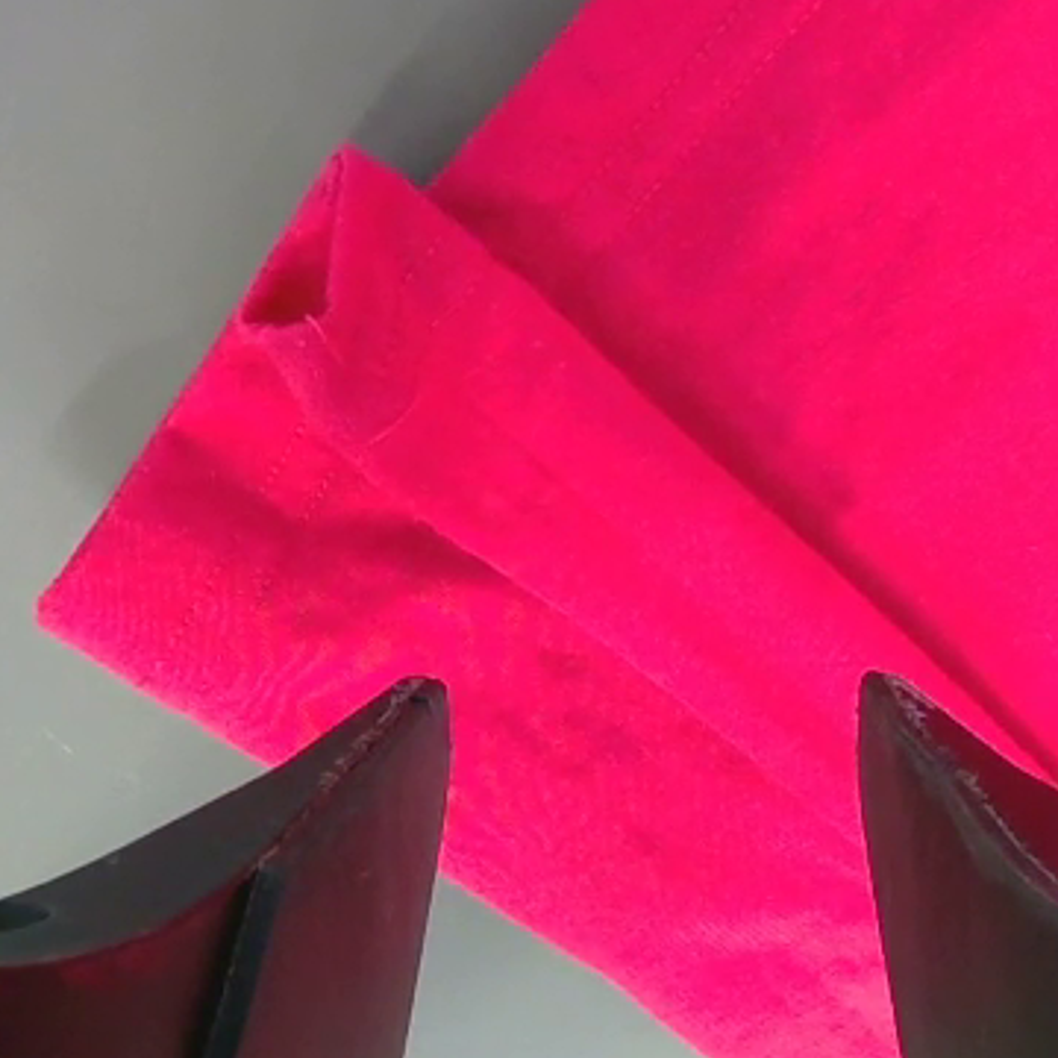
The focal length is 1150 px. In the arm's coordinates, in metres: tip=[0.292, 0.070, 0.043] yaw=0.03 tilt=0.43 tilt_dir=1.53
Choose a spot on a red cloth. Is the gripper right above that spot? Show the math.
Red cloth: pixel (1000, 277)
Where the gripper would land: (645, 629)
Offset right in the image ≈ 0.049 m
Offset up in the image ≈ 0.050 m
Image right, in the arm's axes = (cos(yaw), sin(yaw)) = (cos(0.03), sin(0.03)) = (1.000, 0.030)
Image up, in the arm's axes = (-sin(yaw), cos(yaw)) = (-0.030, 1.000)
Move = offset right × image right + offset up × image up = 0.049 × (1.000, 0.030) + 0.050 × (-0.030, 1.000) = (0.048, 0.051) m
New position = tip + move = (0.292, 0.070) + (0.048, 0.051) = (0.340, 0.121) m
Length of the move = √(0.048² + 0.051²) = 0.070 m
Lined up (within 0.02 m)? 0.070 ≥ 0.02, so no
